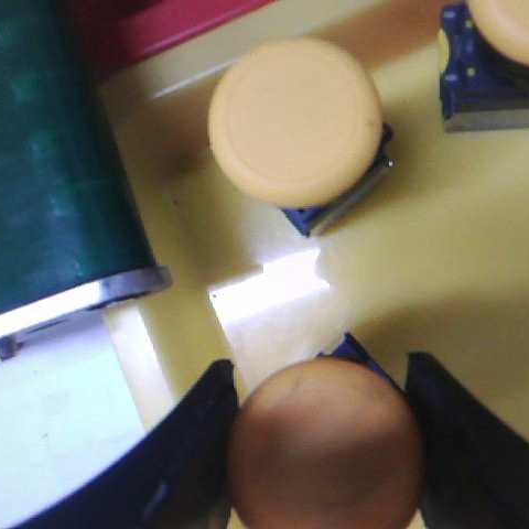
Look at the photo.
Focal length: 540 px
The Euclidean distance from the gripper fingertips to the yellow button @ (x=327, y=446) is 22 mm.
